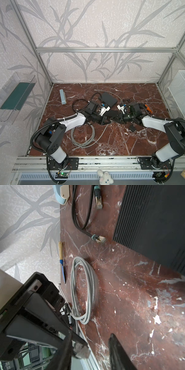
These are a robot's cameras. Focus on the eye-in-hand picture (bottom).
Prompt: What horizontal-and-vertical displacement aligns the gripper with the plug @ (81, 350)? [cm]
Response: 0.6 centimetres to the left, 1.5 centimetres down

